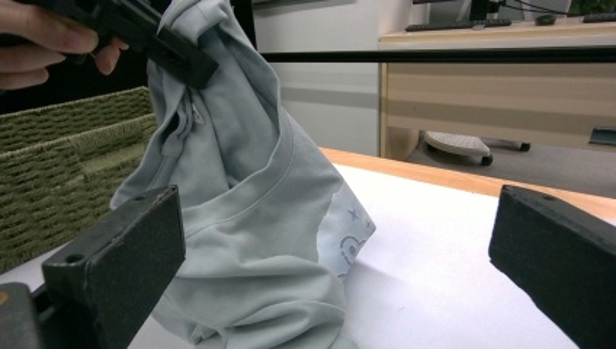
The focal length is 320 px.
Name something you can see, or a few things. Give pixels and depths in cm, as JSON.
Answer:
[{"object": "hanging garment", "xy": [240, 218], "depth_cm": 21.1}]

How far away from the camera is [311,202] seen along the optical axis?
24.9 centimetres

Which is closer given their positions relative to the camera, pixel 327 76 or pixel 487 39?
pixel 487 39

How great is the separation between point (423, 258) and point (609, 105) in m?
1.210

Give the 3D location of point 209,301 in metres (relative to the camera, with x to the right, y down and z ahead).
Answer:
(-0.062, 0.081, 0.200)

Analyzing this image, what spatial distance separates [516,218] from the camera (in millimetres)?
82

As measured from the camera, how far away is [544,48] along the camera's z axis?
83.9cm

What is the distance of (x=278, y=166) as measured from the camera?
22.3 cm

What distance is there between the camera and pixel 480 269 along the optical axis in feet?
0.943

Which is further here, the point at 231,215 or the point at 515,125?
the point at 515,125

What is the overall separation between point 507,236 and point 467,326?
19.2cm

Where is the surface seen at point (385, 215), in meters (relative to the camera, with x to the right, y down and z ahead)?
(0.094, 0.048, 0.375)

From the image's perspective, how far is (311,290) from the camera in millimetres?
211

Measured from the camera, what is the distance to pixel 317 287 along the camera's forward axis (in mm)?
212

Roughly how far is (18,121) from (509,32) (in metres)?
1.428

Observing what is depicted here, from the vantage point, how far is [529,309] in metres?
0.247

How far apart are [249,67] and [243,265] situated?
13.5 centimetres

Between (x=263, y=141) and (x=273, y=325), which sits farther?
(x=263, y=141)
